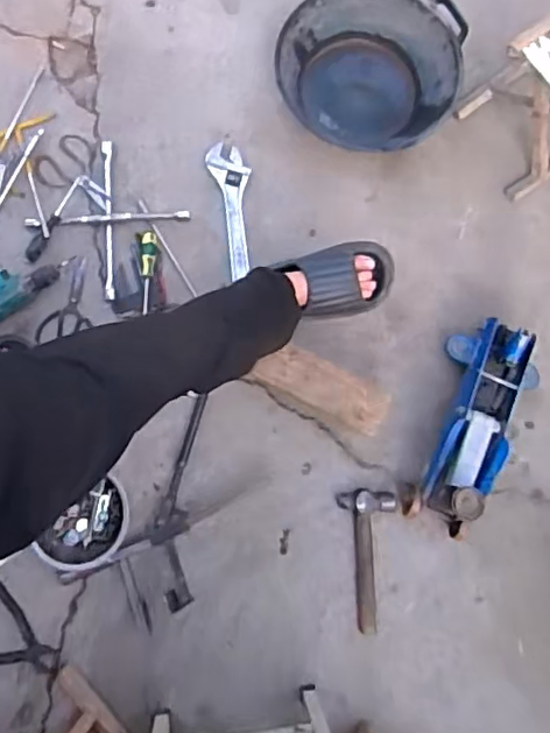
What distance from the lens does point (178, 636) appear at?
1332mm

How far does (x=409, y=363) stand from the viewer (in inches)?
53.98

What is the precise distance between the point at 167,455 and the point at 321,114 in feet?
2.554

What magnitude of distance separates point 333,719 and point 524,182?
109.9cm

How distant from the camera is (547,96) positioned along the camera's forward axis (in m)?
1.249

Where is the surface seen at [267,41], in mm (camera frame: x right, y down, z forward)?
(-14, -697, 1334)

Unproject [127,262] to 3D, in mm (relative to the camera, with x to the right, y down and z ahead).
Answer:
(-301, -213, 1327)

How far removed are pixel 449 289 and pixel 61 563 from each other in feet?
2.990

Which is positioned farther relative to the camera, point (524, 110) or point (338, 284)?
point (524, 110)

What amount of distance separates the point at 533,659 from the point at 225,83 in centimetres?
126.4

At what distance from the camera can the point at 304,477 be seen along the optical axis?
4.417ft

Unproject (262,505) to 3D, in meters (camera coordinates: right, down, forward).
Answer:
(-0.028, 0.250, 1.338)

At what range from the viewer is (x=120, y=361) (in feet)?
2.349

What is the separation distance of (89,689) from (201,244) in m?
0.844

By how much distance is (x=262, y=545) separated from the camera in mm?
1342

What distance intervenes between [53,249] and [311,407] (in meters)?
0.607

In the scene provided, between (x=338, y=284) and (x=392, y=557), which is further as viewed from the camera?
(x=392, y=557)

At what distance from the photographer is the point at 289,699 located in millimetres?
1319

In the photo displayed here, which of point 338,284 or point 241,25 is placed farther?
point 241,25

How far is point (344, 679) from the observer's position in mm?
1360

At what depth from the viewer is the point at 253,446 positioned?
52.96 inches
